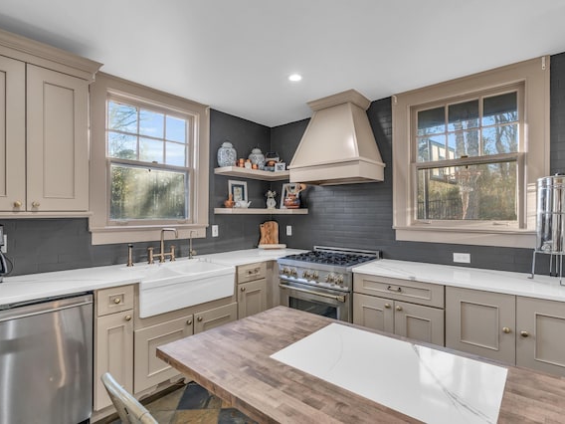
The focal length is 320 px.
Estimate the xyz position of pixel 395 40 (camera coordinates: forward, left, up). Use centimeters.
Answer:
(214, -76, 115)

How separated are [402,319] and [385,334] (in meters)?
1.17

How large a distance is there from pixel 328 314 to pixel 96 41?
9.07 ft

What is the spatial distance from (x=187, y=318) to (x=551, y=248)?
265 cm

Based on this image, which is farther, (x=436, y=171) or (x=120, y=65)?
(x=436, y=171)

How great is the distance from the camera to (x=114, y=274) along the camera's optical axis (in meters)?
2.35

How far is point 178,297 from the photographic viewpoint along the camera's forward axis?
2.39 meters

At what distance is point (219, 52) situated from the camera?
2.28 metres

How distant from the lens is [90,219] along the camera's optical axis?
2.56 metres

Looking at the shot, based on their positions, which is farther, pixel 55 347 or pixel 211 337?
pixel 55 347

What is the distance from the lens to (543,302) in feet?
6.38

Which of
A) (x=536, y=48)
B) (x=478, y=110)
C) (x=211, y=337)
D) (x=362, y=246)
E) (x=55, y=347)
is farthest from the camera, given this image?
(x=362, y=246)

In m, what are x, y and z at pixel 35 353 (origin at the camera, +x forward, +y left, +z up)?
(1.81, 1.42, -0.82)

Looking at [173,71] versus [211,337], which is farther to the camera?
[173,71]

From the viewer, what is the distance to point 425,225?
3017 millimetres

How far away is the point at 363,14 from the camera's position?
73.4 inches

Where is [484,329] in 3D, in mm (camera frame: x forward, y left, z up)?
(2146, -1361, -793)

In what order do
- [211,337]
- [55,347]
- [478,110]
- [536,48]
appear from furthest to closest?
[478,110] → [536,48] → [55,347] → [211,337]

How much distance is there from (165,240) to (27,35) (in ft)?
5.99

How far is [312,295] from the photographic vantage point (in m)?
2.95

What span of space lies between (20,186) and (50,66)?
2.71ft

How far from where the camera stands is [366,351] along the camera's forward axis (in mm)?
1278

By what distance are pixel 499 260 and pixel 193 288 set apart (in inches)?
97.5
